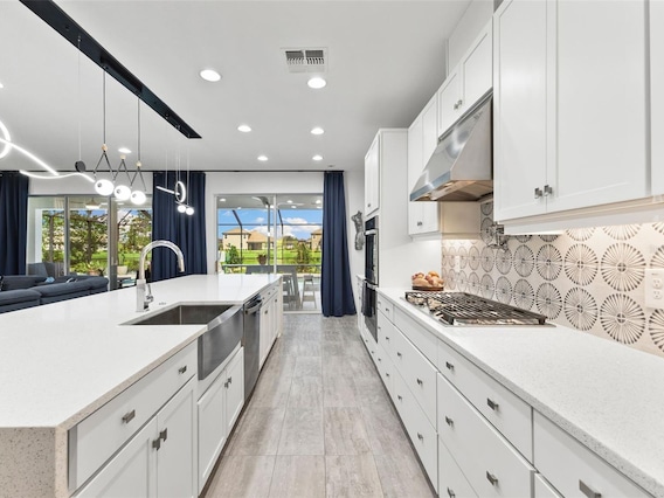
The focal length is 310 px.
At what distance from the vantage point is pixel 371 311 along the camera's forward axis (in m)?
3.37

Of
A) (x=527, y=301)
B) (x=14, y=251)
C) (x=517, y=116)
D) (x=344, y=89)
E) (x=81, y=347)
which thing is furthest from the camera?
(x=14, y=251)

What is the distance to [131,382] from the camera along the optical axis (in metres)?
0.87

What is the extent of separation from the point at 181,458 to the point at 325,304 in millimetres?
4650

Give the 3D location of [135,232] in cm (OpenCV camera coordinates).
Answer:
(-405, -35, 610)

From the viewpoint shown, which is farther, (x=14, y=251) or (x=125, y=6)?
(x=14, y=251)

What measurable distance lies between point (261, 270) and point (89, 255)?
347 centimetres

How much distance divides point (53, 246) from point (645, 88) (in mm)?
8193

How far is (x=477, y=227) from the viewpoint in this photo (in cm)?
238

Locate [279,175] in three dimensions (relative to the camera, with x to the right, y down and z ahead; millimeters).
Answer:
(-1037, -1435, 5989)

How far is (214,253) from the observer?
6.00 meters

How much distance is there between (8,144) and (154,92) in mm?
1675

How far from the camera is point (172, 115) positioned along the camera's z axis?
3.41m

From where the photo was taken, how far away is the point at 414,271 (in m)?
3.12

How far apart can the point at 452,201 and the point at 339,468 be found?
1.93 metres

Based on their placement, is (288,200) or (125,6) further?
(288,200)

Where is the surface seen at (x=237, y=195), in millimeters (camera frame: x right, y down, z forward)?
(-1890, -1061, 6034)

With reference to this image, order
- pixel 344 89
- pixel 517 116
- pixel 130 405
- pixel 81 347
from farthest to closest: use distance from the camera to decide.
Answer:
pixel 344 89
pixel 517 116
pixel 81 347
pixel 130 405

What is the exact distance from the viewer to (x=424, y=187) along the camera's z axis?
204 centimetres

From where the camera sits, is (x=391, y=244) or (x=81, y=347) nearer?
(x=81, y=347)

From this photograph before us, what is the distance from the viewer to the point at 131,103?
3.13 m

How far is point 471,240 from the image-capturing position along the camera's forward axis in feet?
8.20

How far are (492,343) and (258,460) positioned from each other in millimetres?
1523
